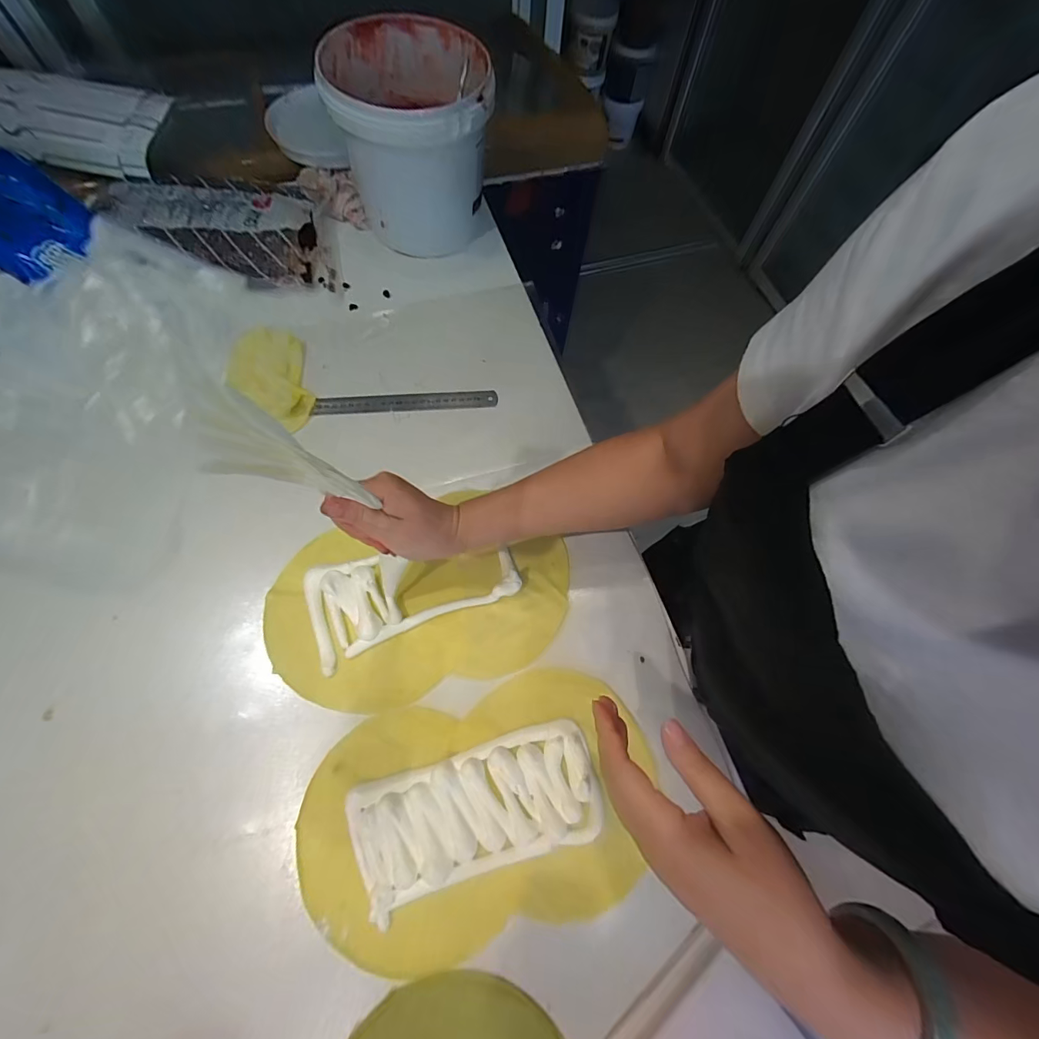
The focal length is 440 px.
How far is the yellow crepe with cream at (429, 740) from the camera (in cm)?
39.9
